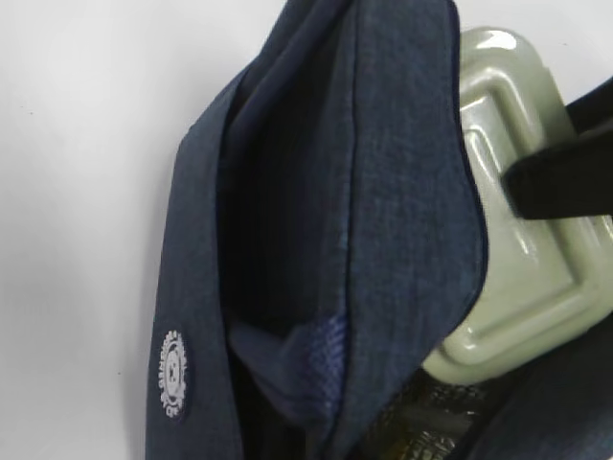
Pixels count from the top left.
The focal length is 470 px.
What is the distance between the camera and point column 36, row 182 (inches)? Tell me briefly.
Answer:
Along the camera's viewing axis, point column 36, row 182 is 12.6 inches out.
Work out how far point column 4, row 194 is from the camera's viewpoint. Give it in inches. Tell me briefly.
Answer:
In camera coordinates, point column 4, row 194 has a depth of 12.4 inches.
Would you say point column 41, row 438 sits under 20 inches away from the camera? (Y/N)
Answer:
Y
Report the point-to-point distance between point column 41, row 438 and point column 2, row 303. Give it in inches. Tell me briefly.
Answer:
The distance separating point column 41, row 438 and point column 2, row 303 is roughly 3.3 inches.
